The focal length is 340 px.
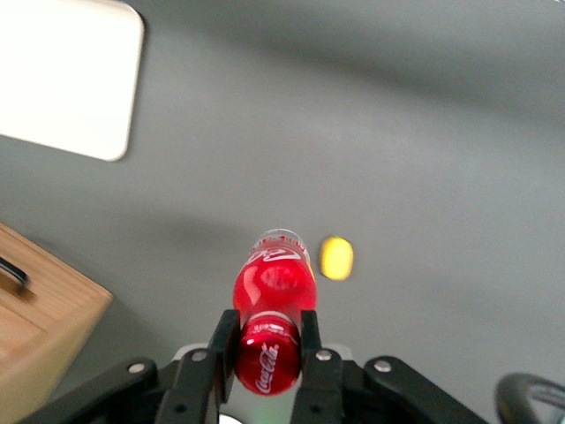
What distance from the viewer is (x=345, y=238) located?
0.648 m

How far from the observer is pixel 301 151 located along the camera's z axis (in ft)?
2.024

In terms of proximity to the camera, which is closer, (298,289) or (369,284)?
(298,289)

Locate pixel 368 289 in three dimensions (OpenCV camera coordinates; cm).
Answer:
(16.0, 15.1, 66.7)

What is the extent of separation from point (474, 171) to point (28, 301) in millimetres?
792

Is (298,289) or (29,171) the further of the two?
(29,171)

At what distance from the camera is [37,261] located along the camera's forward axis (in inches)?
24.67

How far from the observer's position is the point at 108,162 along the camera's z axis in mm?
628

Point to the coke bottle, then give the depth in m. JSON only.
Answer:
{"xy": [274, 285], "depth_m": 0.175}

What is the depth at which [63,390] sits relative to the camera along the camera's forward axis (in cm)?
72.8

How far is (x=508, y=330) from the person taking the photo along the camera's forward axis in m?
0.679

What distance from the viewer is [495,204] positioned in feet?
2.061

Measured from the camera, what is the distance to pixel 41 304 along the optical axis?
0.550 m

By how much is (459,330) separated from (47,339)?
73.3 cm

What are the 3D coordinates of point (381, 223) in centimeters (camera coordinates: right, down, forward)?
(17.9, 2.0, 64.0)

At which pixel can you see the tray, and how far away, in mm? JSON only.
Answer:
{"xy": [66, 76], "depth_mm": 597}

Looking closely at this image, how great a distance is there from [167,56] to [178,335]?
1.754 ft

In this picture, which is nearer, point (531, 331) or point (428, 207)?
point (428, 207)

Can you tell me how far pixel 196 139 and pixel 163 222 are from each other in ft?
0.560
